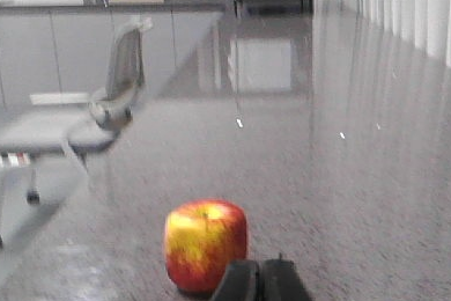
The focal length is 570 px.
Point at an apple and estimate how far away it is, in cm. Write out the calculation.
Pixel: (205, 229)
Endpoints: (205, 199), (205, 293)
Apparent span = 293 - 199 = 94 px
Actual span ≈ 7.8 cm
Distance from the camera = focal length * actual span / apparent span = 570 * 7.8 / 94 = 47.3 cm
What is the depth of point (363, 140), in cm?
86.0
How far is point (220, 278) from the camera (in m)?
0.45
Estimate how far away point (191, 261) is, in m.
0.45
